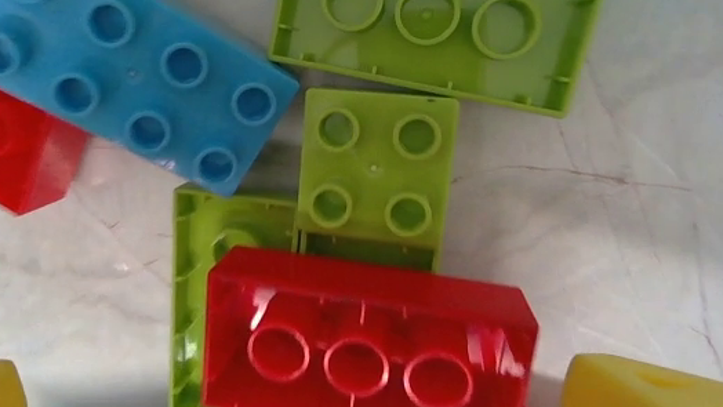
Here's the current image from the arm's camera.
Would a rightward swipe starting at the red brick at pixel [370, 353], as seen by the camera, head toward the blue brick at pixel [124, 69]? -> no
If a sideways scanning beam hits the red brick at pixel [370, 353] after the blue brick at pixel [124, 69], is it travelling toward the right or left? -> right
